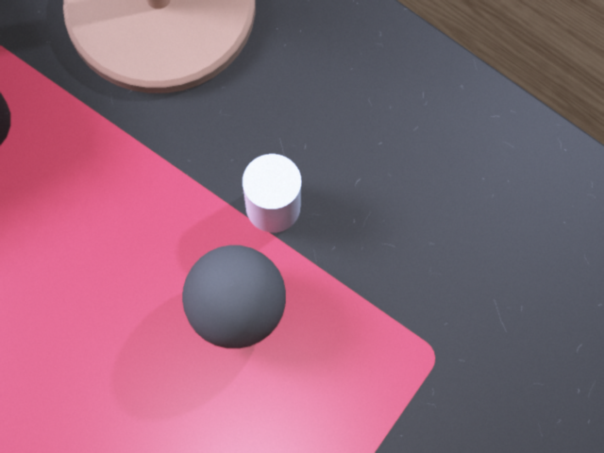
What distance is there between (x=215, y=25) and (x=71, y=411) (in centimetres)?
24.5

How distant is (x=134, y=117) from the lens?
618 mm

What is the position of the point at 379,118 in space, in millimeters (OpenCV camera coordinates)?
(48, -66, 620)

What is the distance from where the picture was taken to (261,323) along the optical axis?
535 millimetres

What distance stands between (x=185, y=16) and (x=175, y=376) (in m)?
0.22

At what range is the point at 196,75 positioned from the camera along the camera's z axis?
2.013ft

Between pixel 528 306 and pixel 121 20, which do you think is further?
pixel 121 20

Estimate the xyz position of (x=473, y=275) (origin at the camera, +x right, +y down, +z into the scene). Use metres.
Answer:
(0.099, 0.028, 0.589)

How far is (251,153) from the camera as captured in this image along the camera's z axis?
0.61 metres

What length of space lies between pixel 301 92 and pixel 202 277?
5.97 inches

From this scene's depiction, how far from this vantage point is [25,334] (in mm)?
576

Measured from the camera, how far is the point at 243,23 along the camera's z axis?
62.3cm

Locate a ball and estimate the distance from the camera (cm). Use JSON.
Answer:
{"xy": [234, 296], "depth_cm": 52.6}

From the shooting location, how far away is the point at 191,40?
619 mm

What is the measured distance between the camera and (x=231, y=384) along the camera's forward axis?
568mm

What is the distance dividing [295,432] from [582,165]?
23.4cm

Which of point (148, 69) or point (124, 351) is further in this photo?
point (148, 69)
